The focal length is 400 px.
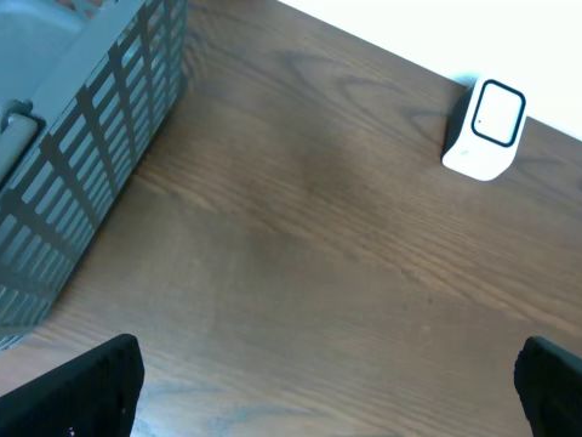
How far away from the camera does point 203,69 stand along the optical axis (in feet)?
1.772

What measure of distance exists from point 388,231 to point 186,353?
0.287 meters

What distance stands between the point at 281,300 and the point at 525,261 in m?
0.364

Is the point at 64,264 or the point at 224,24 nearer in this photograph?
the point at 64,264

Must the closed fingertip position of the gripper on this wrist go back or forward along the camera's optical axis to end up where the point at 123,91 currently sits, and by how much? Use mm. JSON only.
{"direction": "forward", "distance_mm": 210}

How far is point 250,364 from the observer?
17.14 inches

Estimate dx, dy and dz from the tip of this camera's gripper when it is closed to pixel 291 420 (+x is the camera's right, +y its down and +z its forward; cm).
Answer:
(-0.6, 18.5, 33.1)

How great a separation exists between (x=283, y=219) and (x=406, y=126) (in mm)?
244

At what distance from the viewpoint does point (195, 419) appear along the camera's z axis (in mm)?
411

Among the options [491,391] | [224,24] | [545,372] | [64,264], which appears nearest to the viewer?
[545,372]

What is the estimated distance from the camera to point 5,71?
0.477 meters

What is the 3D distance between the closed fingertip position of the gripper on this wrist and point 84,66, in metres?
0.239

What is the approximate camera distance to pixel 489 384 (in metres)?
0.477

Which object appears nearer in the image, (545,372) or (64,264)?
(545,372)

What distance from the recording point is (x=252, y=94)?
0.543 meters

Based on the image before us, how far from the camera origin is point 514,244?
0.551m

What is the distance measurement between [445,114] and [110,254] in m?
0.508

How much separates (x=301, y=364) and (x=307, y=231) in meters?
0.158

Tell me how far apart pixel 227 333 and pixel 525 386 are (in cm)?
38.5

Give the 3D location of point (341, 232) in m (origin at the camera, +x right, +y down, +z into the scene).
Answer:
(0.066, 0.018, 0.505)

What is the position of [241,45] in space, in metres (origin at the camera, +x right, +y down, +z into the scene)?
(-0.068, -0.245, 0.565)

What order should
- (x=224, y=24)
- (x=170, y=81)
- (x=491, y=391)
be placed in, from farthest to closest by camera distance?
(x=224, y=24)
(x=491, y=391)
(x=170, y=81)

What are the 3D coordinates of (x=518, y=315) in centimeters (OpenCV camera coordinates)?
(31.4, 13.3, 51.6)

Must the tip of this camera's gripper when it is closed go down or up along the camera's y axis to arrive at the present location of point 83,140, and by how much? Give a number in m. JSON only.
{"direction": "up", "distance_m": 0.086}

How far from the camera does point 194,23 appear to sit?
1.838 ft

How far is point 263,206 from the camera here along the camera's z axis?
496 mm
